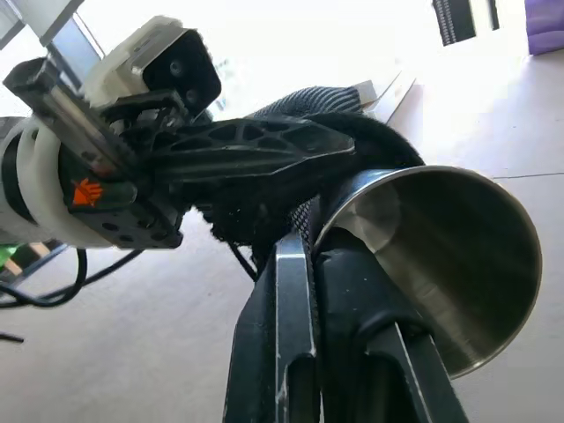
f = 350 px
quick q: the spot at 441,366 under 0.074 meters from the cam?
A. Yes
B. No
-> A
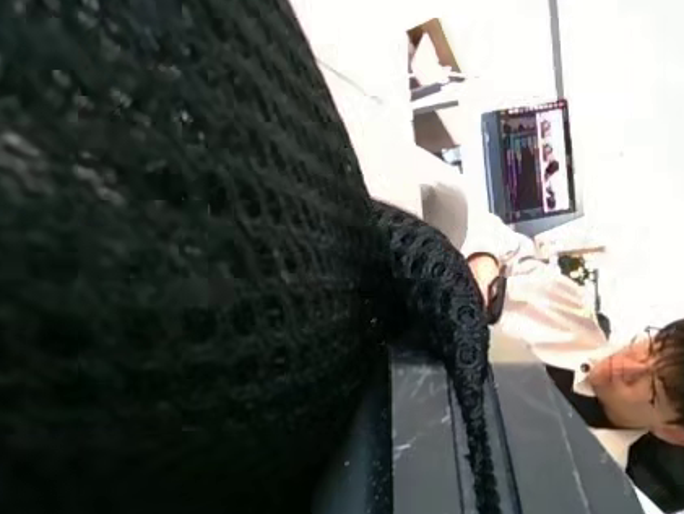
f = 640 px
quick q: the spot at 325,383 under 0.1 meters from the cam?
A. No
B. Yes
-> B
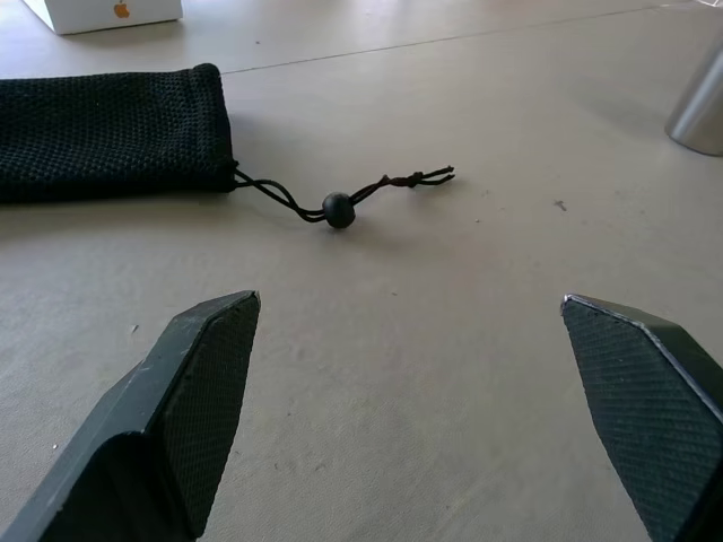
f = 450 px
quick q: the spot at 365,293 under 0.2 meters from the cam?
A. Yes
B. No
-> A
